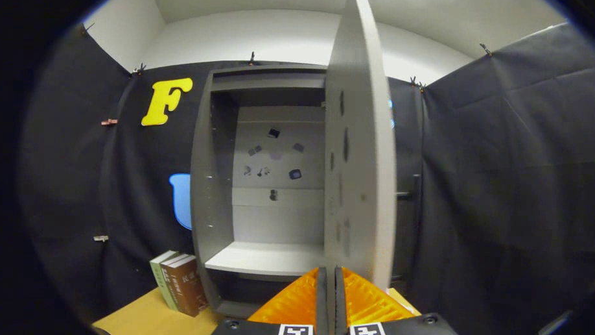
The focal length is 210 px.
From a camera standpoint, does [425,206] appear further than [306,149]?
Yes

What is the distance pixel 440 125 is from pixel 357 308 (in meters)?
1.174

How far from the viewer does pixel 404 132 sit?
1039 mm

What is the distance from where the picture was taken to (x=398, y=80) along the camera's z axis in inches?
42.56

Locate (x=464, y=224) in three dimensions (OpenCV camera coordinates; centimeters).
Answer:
(75.0, 29.7, 71.4)

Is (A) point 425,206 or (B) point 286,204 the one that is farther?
(A) point 425,206

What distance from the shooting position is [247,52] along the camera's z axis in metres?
0.977

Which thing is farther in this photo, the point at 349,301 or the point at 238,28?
the point at 238,28

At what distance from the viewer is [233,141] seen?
0.771 meters

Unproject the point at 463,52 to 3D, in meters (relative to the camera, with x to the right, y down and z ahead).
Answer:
(1.374, -1.206, 1.161)

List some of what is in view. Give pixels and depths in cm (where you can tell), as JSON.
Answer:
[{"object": "tan tabletop", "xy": [149, 331]}, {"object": "cabinet door", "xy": [360, 149]}, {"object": "pale shelf", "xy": [266, 258], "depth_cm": 55.6}]

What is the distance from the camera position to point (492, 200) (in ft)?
1.904

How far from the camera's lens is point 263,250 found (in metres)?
0.634

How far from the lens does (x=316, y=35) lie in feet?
3.458

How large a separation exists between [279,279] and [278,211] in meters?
0.311

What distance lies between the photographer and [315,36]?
105.3 centimetres

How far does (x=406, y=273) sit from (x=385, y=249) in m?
1.164

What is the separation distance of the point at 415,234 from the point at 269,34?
5.117 feet
